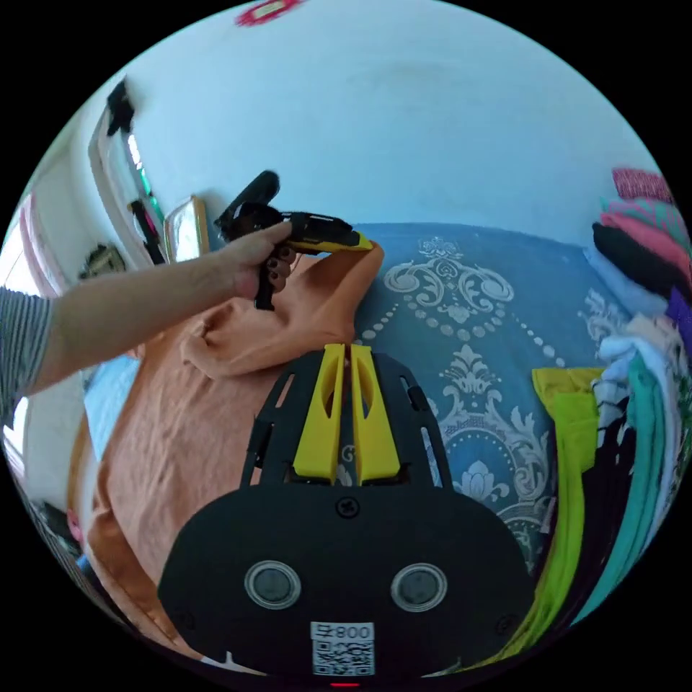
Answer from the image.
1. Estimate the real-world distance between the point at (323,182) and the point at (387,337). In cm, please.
They're about 71.6 cm apart.
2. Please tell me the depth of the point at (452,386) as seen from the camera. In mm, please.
Somewhere near 252 mm.
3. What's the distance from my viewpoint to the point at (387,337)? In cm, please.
It's about 33.0 cm away.
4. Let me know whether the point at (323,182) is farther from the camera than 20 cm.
Yes
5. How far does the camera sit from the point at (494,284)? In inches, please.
14.3 in, roughly.
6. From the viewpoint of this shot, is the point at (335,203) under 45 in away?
Yes
